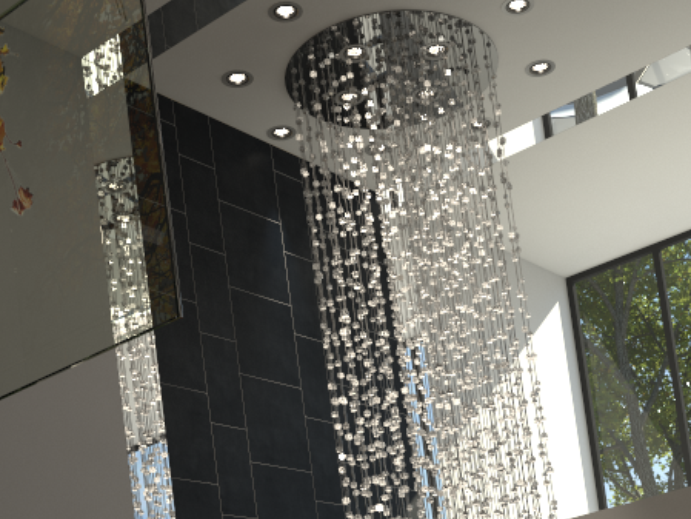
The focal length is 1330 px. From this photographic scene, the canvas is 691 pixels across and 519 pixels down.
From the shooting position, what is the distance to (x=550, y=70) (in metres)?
8.98

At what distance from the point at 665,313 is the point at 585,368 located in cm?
88

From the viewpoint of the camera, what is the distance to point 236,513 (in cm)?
798

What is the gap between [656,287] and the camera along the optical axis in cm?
1158

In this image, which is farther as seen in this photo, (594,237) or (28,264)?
(594,237)

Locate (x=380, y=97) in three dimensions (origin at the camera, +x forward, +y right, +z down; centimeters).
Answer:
(909, 24, -97)

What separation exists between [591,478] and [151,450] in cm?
503

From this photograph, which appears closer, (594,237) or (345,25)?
(345,25)

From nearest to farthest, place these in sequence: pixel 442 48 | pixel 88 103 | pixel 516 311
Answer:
pixel 88 103, pixel 442 48, pixel 516 311

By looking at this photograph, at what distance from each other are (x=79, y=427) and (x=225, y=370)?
4.15 ft

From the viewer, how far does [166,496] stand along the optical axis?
7.61m

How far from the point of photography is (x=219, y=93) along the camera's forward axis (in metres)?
8.88

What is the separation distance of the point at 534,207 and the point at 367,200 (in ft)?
10.4

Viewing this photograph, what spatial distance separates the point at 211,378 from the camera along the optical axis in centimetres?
825

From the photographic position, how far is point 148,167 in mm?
1975

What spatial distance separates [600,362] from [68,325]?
1011 centimetres

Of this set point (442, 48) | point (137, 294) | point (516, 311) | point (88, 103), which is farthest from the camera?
point (516, 311)

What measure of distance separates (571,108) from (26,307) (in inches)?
303

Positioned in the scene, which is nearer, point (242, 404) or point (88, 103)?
point (88, 103)

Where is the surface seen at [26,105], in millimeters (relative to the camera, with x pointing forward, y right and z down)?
(2185, -465, -208)

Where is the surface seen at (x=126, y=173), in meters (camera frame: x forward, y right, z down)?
(2.00, -0.30, -0.11)

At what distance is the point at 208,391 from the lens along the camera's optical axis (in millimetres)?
8188

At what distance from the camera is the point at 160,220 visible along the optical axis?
194cm
